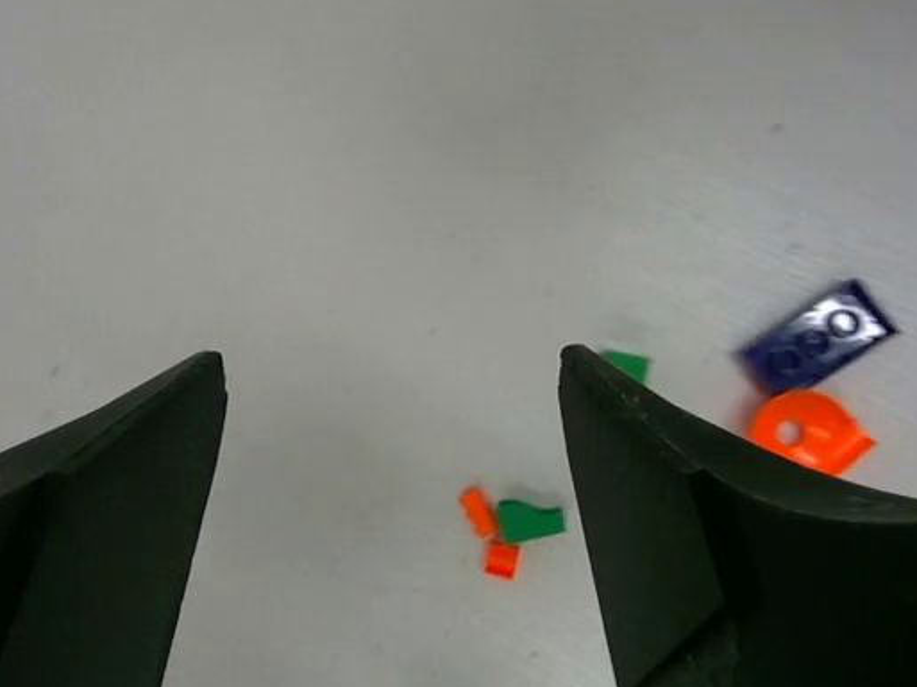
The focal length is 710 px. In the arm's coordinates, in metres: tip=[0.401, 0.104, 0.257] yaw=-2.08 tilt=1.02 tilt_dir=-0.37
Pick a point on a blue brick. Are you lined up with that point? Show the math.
Blue brick: at (844, 324)
Spot straight below the gripper: (506, 364)
Offset right in the image: about 0.161 m
Offset up in the image: about 0.015 m
Image right, in the arm's axes = (cos(yaw), sin(yaw)) = (cos(-2.08), sin(-2.08)) = (-0.487, -0.873)
Image up, in the arm's axes = (-sin(yaw), cos(yaw)) = (0.873, -0.487)
Move = offset right * image right + offset up * image up = 0.161 * (-0.487, -0.873) + 0.015 * (0.873, -0.487) = (-0.065, -0.148) m
Goal = tip + move = (0.401, 0.104) + (-0.065, -0.148) = (0.336, -0.044) m
Length of the move = sqrt((-0.065)^2 + (-0.148)^2) = 0.162 m
Lined up (within 0.02 m)? 0.162 >= 0.02, so no
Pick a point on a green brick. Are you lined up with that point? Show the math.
Green brick: at (522, 521)
Spot straight below the gripper: (506, 364)
Offset right in the image: about 0.007 m
Offset up in the image: about -0.078 m
Image right, in the arm's axes = (cos(yaw), sin(yaw)) = (cos(-2.08), sin(-2.08)) = (-0.487, -0.873)
Image up, in the arm's axes = (-sin(yaw), cos(yaw)) = (0.873, -0.487)
Move = offset right * image right + offset up * image up = 0.007 * (-0.487, -0.873) + (-0.078) * (0.873, -0.487) = (-0.072, 0.032) m
Goal = tip + move = (0.401, 0.104) + (-0.072, 0.032) = (0.329, 0.136) m
Length of the move = sqrt((-0.072)^2 + 0.032^2) = 0.079 m
Lined up (within 0.02 m)? 0.079 >= 0.02, so no
